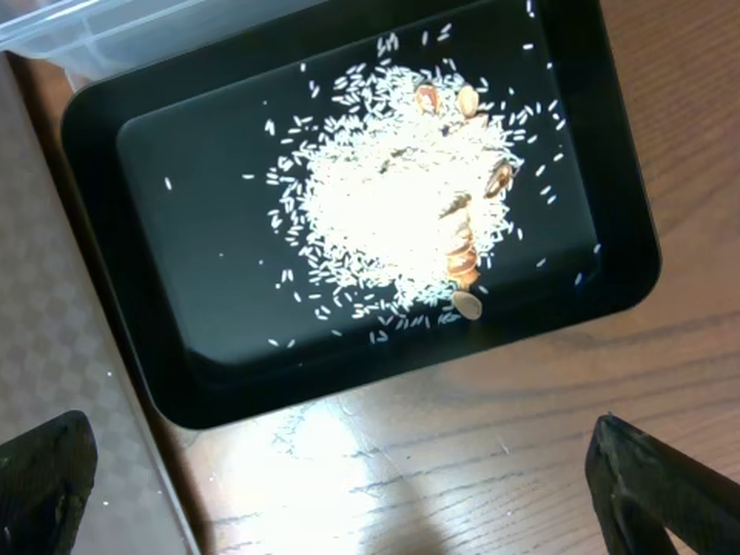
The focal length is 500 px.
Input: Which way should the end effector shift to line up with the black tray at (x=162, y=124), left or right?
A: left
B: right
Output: A
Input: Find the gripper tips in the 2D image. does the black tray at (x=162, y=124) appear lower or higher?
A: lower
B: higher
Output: B
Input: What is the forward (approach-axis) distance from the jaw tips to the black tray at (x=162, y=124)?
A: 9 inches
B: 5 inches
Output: A
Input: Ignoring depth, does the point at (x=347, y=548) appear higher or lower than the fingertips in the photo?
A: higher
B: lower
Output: B
